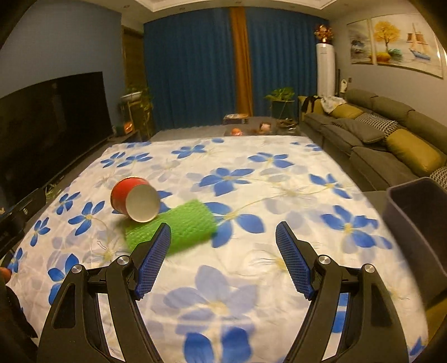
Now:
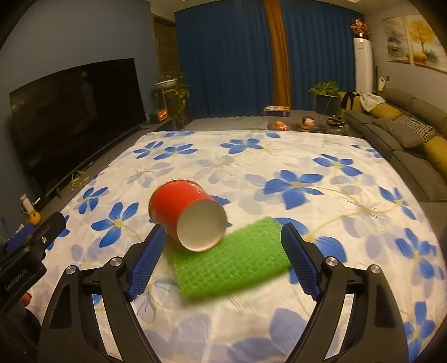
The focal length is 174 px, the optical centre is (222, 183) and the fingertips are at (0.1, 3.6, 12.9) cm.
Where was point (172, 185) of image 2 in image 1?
[124, 180]
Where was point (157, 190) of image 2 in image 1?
[115, 186]
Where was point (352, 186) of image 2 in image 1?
[281, 175]
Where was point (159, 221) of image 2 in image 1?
[116, 205]
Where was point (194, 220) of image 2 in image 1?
[137, 200]
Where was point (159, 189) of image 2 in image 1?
[116, 185]
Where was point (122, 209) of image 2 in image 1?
[92, 207]
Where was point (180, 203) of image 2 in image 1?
[127, 188]
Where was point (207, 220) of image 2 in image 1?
[146, 200]
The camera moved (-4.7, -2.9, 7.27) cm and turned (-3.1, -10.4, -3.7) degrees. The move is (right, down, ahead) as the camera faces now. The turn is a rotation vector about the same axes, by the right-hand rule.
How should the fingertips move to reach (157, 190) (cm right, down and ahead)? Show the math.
In image 1: (115, 186)
Lens distortion: too large to triangulate
Depth ≈ 18.7 cm
Right of the camera ≈ -7.3 cm
Down from the camera ≈ 0.8 cm
From the fingertips = (right, down, depth) − fingertips = (-7.3, 0.8, 18.7) − (0.1, 3.6, 12.9) = (-7.4, -2.8, 5.8) cm
If I closed now, would that point be between the fingertips? no
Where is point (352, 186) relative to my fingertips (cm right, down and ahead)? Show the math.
In image 1: (281, 175)
Lens distortion: too large to triangulate
Depth ≈ 24.3 cm
Right of the camera ≈ 23.0 cm
Down from the camera ≈ 0.6 cm
From the fingertips = (right, down, depth) − fingertips = (23.0, 0.6, 24.3) − (0.1, 3.6, 12.9) = (22.9, -3.0, 11.4) cm
If I closed now, would that point be between the fingertips? no
